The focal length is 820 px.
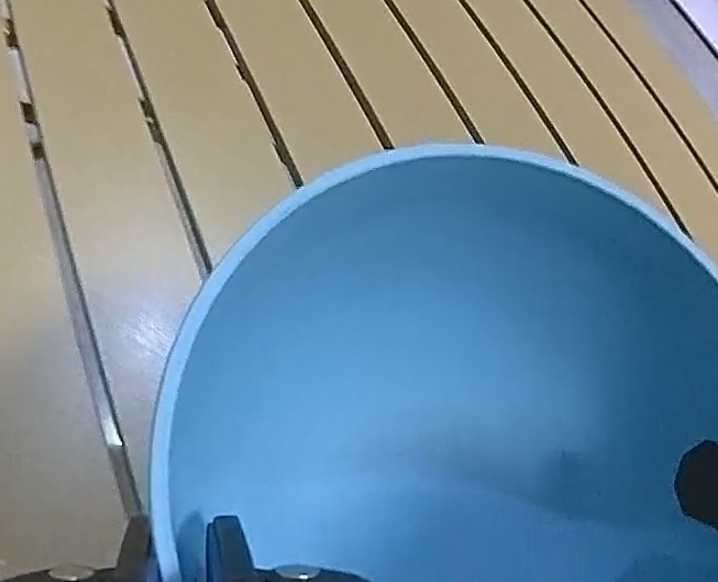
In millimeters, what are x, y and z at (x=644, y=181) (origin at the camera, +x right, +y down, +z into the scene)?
(176, -67, 479)

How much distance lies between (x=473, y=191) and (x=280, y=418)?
66mm

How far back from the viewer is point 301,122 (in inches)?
16.35

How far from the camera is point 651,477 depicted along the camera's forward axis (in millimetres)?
190

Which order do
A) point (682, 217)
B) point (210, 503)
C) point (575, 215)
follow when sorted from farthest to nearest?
point (682, 217)
point (575, 215)
point (210, 503)

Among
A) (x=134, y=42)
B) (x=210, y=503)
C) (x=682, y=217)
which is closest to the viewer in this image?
(x=210, y=503)

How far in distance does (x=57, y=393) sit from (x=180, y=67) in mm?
195

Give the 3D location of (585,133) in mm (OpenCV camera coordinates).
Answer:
(140, -95, 484)

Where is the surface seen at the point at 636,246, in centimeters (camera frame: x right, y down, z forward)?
(6.4, -1.1, 18.2)

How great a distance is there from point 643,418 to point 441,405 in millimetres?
51

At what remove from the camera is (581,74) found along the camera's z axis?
20.49 inches

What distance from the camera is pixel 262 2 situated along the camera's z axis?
460 mm

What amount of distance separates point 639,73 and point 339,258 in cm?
44.4

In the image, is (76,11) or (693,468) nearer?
(693,468)

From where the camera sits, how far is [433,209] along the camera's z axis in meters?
0.18

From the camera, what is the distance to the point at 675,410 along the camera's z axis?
0.616 feet

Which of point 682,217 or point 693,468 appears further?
point 682,217

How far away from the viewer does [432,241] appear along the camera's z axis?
0.614 feet

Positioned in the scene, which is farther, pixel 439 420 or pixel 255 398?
pixel 439 420

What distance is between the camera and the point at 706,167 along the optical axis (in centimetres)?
51.1

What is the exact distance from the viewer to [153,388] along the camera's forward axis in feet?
1.03

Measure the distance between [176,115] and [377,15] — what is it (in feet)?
0.52

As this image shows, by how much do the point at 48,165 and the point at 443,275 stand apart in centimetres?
23.6
